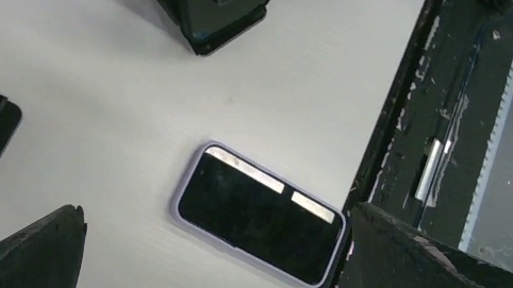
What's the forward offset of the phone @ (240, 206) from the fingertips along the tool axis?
0.133 m

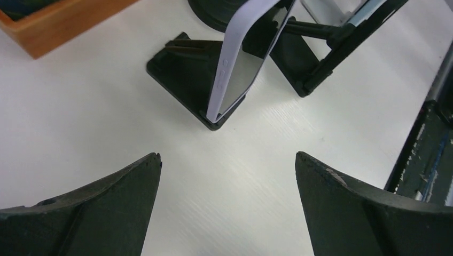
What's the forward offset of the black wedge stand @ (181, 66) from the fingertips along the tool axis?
0.155 m

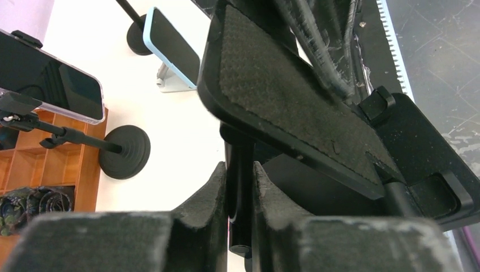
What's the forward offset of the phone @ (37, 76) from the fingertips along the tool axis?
0.142 m

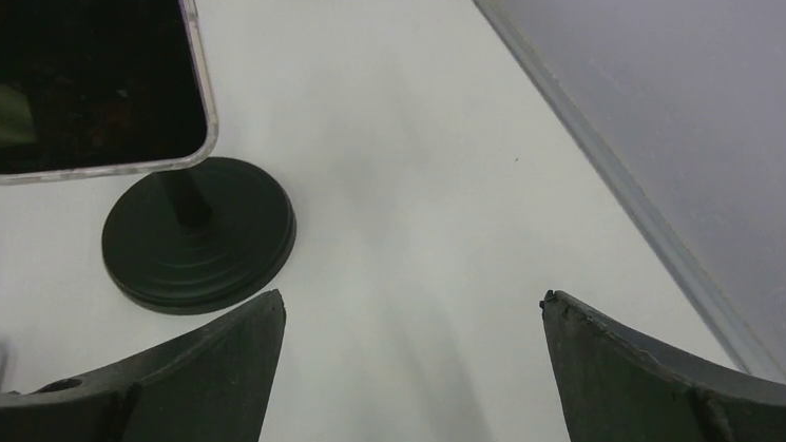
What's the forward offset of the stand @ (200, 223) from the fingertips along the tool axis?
0.104 m

